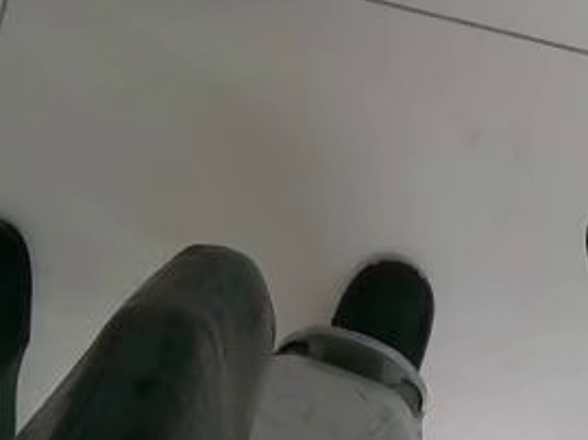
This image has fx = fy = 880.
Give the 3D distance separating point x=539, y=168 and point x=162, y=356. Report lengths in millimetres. 562 millimetres
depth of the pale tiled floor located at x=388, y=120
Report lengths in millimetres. 614 millimetres
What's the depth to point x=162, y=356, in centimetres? 7.3 centimetres
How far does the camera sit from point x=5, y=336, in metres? 0.615 metres
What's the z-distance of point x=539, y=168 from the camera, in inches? 23.7 inches
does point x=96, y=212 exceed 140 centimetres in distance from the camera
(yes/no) no
